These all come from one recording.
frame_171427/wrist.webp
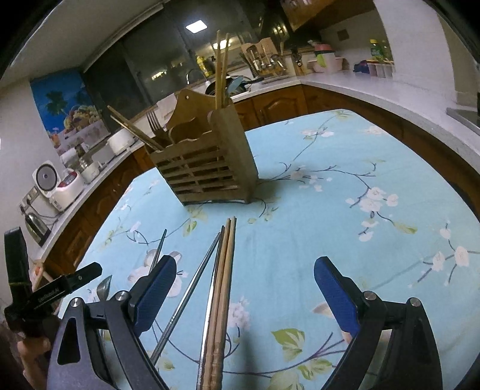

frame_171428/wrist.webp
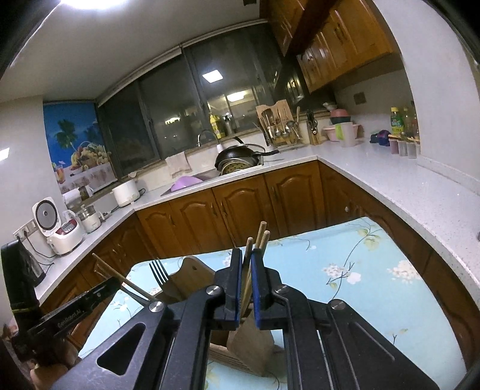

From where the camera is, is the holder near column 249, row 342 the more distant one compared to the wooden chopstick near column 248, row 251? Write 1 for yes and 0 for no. 1
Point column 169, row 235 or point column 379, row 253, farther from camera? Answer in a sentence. My answer is point column 169, row 235.
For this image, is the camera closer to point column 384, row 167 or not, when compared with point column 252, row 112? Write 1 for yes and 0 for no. 1
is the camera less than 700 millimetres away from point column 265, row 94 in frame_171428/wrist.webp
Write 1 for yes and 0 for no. 0
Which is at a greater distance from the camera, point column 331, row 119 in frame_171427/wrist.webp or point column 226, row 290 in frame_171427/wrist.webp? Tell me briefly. Probably point column 331, row 119 in frame_171427/wrist.webp.
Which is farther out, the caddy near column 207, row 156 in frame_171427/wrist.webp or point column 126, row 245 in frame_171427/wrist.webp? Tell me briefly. Probably point column 126, row 245 in frame_171427/wrist.webp.
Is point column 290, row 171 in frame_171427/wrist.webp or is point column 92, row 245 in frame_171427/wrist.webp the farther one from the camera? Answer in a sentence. My answer is point column 92, row 245 in frame_171427/wrist.webp.
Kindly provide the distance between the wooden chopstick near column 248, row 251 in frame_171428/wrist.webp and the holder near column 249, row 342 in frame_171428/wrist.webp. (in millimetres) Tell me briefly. Best guess: 110 millimetres.
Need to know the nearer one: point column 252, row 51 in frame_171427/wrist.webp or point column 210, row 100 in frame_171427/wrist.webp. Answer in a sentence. The nearer one is point column 210, row 100 in frame_171427/wrist.webp.
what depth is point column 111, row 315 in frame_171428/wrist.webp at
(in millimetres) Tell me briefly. About 334 millimetres.
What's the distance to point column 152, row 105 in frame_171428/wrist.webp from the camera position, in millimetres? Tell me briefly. About 1561 millimetres from the camera.
